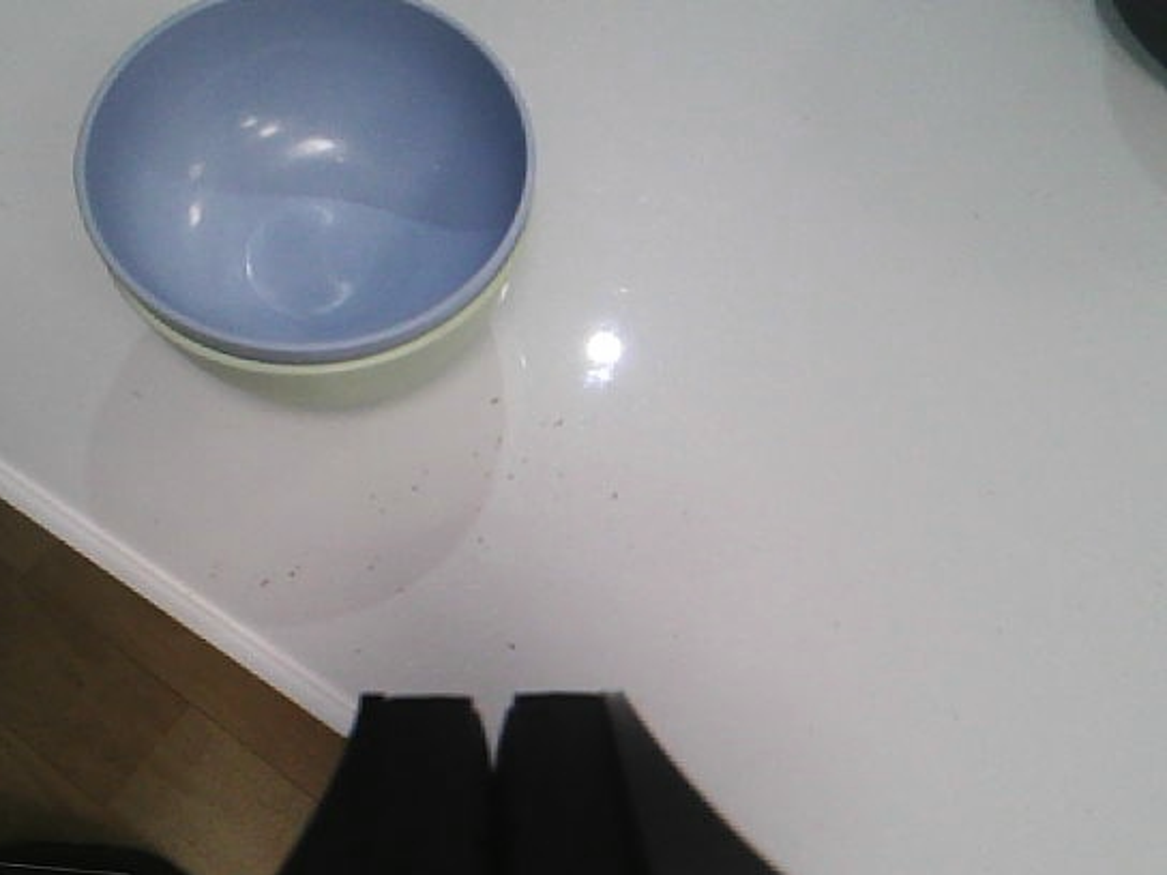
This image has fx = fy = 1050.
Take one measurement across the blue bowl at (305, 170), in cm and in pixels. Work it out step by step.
Actual span ≈ 13.3 cm
Opposite edges: (76, 183), (530, 183)
Apparent span = 530 - 76 = 454 px
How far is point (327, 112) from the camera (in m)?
0.36
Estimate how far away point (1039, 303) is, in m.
0.38
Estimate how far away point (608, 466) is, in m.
0.35
